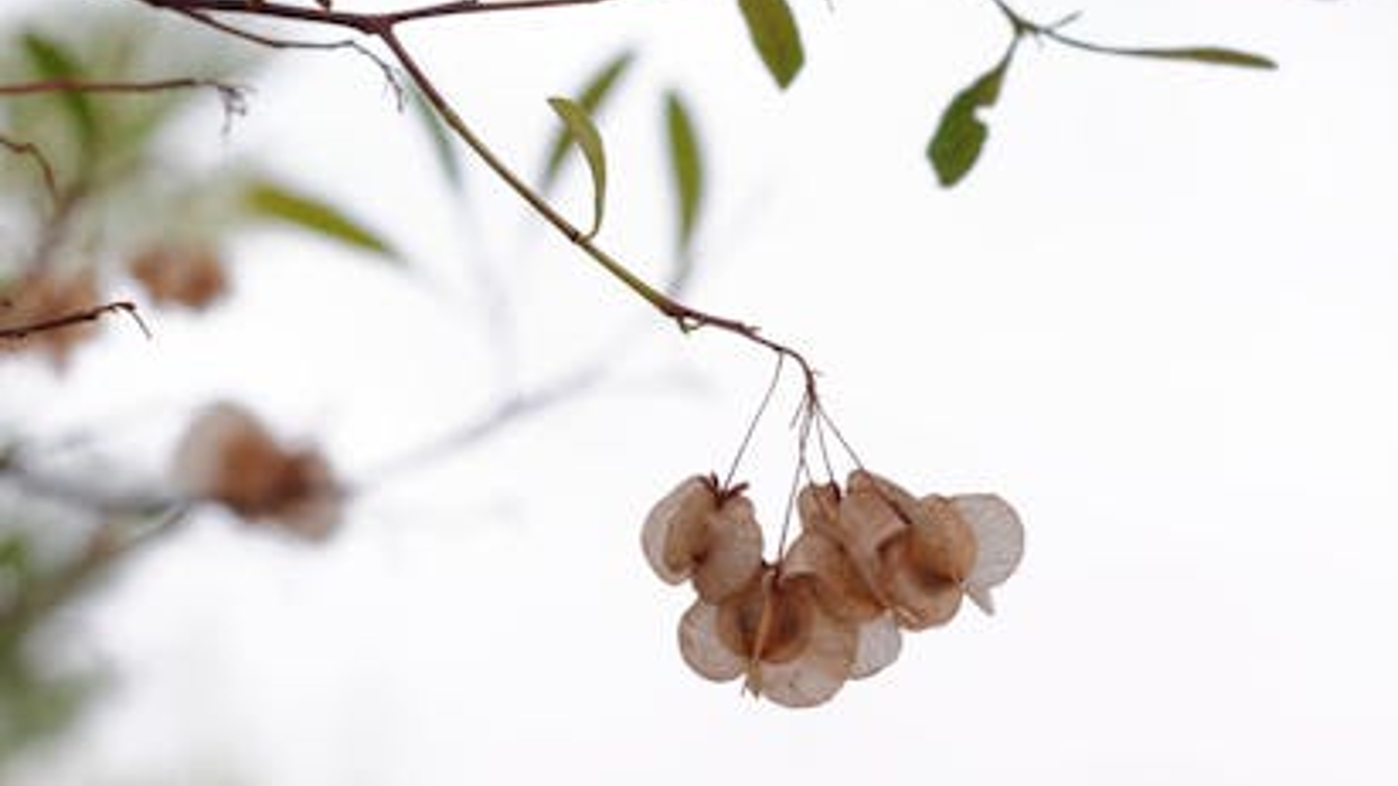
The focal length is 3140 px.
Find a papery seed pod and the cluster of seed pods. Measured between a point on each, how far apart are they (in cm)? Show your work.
Papery seed pod: pixel (773, 641), depth ≈ 30.1 cm
Cluster of seed pods: pixel (824, 580), depth ≈ 30.4 cm
Difference across the image ≈ 0.7 cm
Depth difference = 30.4 - 30.1 = 0.3 cm
Straight-line distance = sqrt(difference across the image^2 + depth difference^2) = sqrt(0.7^2 + 0.3^2) = 0.8 cm
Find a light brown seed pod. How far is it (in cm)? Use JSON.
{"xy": [256, 474], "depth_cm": 42.2}
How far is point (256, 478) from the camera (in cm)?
42.2
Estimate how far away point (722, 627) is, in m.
0.306
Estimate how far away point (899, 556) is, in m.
0.304
